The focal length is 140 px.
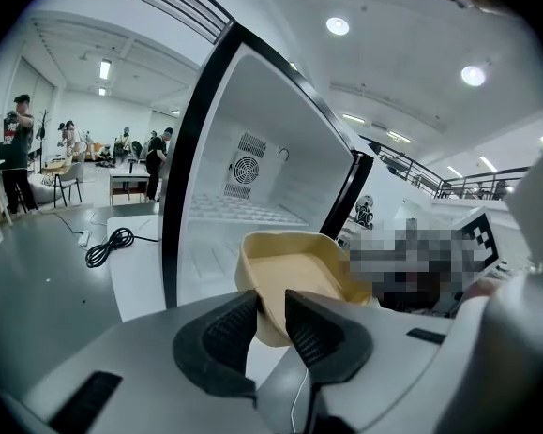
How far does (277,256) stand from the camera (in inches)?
6.89

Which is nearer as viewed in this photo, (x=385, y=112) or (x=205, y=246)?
(x=205, y=246)

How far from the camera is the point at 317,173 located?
16.96 inches

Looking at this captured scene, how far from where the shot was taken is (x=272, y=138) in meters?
0.407

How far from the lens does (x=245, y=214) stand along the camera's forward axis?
12.37 inches

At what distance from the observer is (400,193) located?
2.973 metres

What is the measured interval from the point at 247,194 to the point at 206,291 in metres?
0.299

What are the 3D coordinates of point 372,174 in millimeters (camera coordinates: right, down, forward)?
(2579, -1089, 3111)

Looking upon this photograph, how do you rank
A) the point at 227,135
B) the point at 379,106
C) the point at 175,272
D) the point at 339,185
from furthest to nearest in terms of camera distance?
1. the point at 379,106
2. the point at 339,185
3. the point at 227,135
4. the point at 175,272

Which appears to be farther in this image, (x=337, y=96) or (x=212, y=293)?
(x=337, y=96)

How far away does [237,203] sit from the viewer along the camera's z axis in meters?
0.374

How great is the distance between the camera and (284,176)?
50.4 cm

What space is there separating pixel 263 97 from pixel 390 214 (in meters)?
4.204

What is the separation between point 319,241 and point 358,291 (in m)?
0.089

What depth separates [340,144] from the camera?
29.7cm

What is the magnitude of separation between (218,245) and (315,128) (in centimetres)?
42.1

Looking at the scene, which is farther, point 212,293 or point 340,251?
point 212,293

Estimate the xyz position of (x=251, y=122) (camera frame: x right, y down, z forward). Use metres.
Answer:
(-0.053, -0.257, 0.342)

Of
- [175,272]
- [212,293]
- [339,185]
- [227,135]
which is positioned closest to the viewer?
[175,272]

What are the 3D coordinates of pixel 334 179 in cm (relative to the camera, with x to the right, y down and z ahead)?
(18.5, -11.1, 39.3)

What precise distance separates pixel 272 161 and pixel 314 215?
0.222m

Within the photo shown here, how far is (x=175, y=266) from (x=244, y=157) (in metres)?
0.324

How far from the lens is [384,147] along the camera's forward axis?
4.002 m
